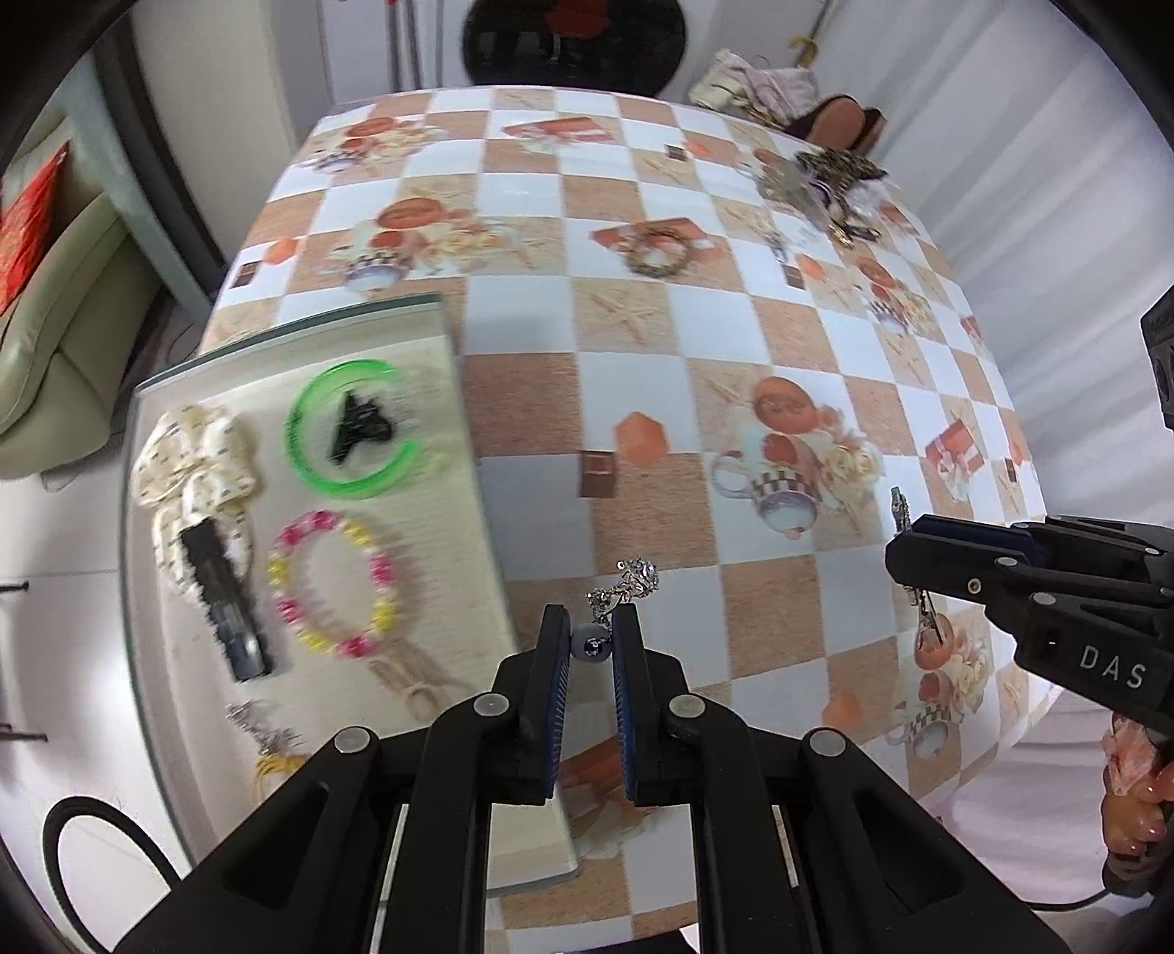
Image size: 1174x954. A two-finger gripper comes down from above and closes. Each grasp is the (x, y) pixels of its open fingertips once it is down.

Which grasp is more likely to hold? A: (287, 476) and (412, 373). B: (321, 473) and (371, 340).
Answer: A

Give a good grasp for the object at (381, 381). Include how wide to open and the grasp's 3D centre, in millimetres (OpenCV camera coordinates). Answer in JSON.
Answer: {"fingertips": [[283, 462], [420, 389]], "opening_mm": 85, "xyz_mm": [-128, -41, 212]}

